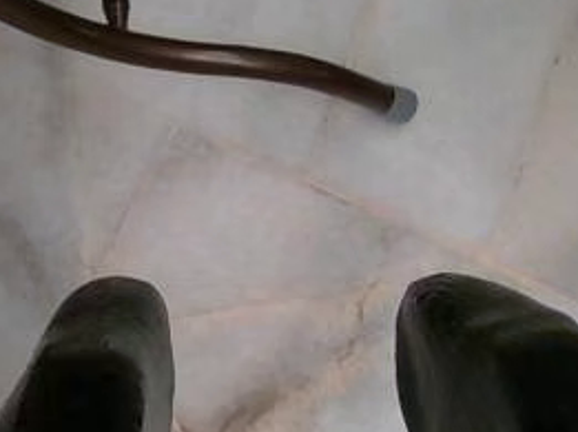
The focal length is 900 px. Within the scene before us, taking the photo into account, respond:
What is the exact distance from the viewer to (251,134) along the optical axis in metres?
0.708

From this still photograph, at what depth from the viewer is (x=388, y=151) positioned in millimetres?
707

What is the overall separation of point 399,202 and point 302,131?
0.093 m

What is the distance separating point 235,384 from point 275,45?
0.271 meters

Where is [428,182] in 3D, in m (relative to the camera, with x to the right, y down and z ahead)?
(0.104, -0.024, 0.702)

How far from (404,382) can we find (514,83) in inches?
25.70

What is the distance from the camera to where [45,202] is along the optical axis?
0.691 m

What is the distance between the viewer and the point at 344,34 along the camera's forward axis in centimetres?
73.1

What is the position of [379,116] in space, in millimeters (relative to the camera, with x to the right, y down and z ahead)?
(68, -76, 715)

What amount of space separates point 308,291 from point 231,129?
142 millimetres

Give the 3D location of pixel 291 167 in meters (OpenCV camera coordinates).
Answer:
(0.000, -0.037, 0.702)

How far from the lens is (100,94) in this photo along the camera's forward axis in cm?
71.4

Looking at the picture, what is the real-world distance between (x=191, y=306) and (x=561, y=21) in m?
0.367

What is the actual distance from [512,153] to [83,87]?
1.117ft

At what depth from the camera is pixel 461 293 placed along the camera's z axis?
9.4cm

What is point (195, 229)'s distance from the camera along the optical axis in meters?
0.688

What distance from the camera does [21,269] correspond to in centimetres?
67.8

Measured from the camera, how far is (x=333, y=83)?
649mm
